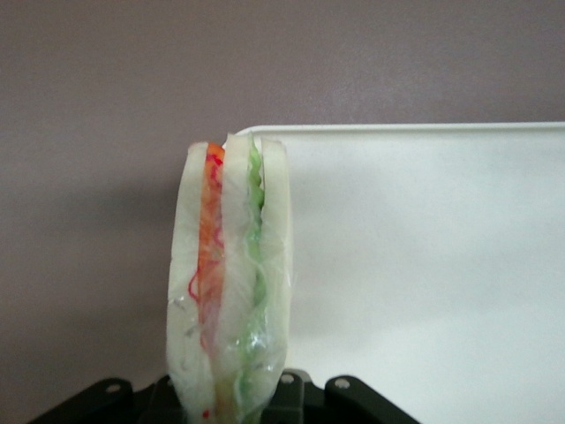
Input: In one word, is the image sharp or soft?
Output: Soft
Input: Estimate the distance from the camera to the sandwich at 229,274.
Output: approx. 0.109 m
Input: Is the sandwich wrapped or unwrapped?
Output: The sandwich is wrapped in clear plastic.
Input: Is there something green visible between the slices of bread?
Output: Yes, there is a green leafy filling between the slices.
